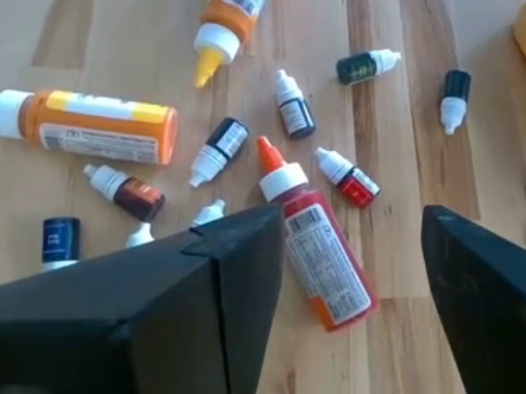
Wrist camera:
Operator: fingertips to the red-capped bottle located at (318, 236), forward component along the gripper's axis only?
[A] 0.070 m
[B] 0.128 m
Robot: B
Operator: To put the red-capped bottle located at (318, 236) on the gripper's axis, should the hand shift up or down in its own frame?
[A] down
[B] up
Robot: A
